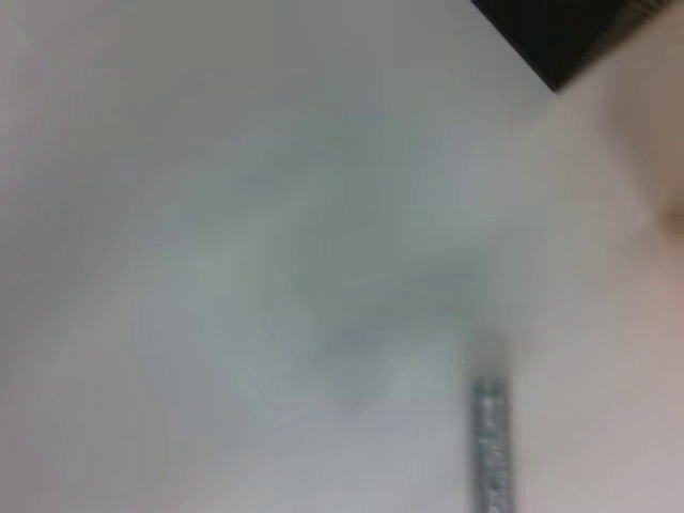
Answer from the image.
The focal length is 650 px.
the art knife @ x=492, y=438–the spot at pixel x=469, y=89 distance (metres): 0.134
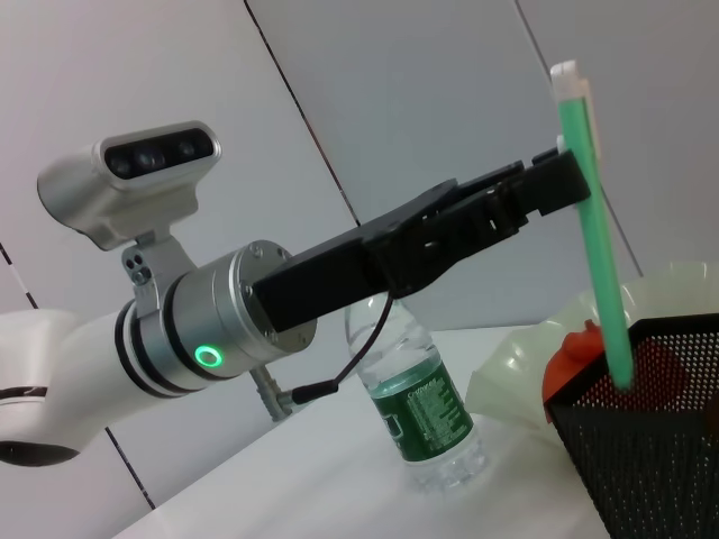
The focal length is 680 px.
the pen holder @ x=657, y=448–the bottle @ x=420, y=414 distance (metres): 0.248
